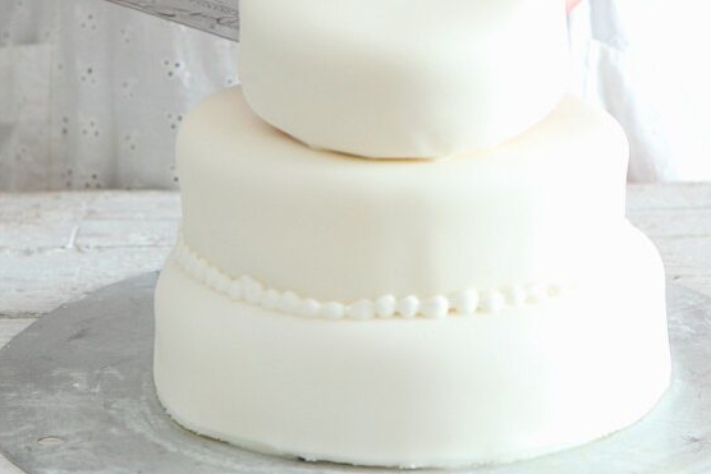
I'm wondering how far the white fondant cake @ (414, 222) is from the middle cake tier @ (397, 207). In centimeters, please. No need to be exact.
1 centimetre.
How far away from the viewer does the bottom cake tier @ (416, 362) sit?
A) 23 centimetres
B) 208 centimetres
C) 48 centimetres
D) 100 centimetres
D
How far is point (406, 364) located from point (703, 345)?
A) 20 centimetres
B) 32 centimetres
A
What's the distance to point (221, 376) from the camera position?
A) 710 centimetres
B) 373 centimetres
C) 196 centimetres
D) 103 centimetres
D
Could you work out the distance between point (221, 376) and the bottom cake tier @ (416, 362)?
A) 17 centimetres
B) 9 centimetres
B
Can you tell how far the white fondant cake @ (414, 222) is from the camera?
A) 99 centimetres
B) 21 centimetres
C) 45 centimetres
A
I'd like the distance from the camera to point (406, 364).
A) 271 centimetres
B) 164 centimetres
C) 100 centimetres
C
